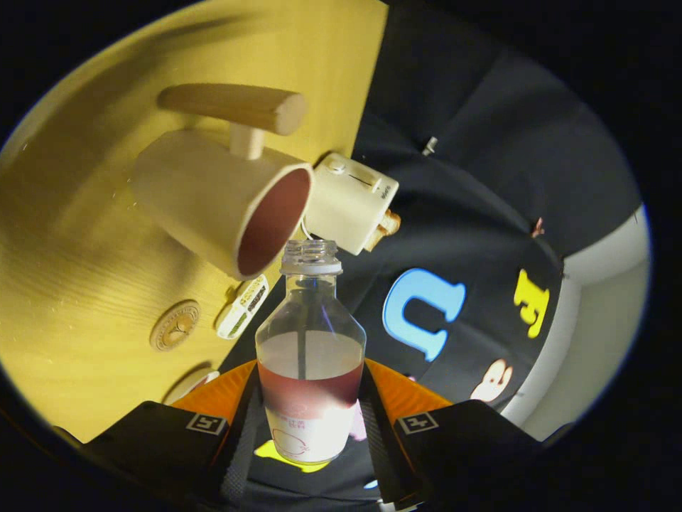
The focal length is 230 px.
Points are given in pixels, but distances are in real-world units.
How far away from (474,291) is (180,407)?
0.943 meters

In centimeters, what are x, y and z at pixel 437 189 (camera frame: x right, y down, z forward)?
(42.4, -33.1, 91.9)

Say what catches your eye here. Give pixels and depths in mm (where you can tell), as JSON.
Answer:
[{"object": "cup", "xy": [224, 201], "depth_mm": 74}, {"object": "round brown coaster", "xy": [175, 326], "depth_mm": 188}, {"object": "yellow wooden table", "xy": [60, 270]}, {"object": "small cream-coloured box", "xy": [352, 203], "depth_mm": 393}, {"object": "bottle", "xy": [310, 355], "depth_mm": 96}]

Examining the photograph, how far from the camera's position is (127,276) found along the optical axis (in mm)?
110

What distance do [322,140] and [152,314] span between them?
1.331ft

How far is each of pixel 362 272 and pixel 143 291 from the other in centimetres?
66.0

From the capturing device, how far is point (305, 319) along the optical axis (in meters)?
0.102

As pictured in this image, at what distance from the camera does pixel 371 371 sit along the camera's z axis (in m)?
0.118

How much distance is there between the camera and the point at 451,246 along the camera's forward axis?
2.731 ft

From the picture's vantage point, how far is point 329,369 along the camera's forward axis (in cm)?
9.6

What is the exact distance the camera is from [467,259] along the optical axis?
82.9 cm

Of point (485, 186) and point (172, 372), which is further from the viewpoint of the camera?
point (485, 186)

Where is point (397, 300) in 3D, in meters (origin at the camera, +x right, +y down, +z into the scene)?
(0.187, 0.164, 0.735)

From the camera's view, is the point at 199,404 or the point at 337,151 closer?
the point at 199,404

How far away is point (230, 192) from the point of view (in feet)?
0.243

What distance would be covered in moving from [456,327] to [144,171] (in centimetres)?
90.8

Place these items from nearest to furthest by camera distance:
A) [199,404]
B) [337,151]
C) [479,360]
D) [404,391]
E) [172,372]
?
[199,404] < [404,391] < [172,372] < [337,151] < [479,360]

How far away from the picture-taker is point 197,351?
0.280 m
